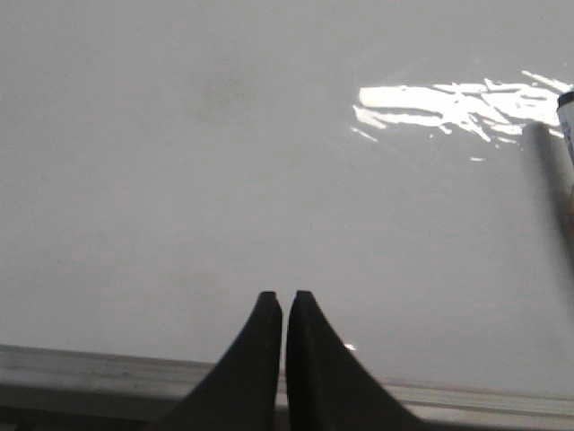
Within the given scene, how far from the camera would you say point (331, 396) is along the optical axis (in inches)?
2.75

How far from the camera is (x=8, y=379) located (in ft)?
0.751

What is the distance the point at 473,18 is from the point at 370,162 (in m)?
0.115

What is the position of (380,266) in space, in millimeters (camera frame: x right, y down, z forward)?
(51, 38, 245)

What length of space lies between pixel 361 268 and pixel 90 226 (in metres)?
0.157

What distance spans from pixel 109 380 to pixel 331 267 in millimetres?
129

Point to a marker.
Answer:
[565,111]

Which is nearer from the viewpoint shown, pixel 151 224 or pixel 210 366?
pixel 210 366

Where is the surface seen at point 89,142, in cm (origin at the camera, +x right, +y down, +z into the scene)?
(-12.0, -3.3, 26.9)

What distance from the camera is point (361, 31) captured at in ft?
0.917

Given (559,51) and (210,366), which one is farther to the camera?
(559,51)

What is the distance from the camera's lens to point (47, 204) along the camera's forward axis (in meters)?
0.260

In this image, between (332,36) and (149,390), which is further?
(332,36)

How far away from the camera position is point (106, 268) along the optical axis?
0.250m

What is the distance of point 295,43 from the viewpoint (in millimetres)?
280

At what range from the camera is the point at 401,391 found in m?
0.227

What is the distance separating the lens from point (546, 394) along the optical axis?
22.5 centimetres

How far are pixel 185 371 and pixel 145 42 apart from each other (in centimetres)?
20.0
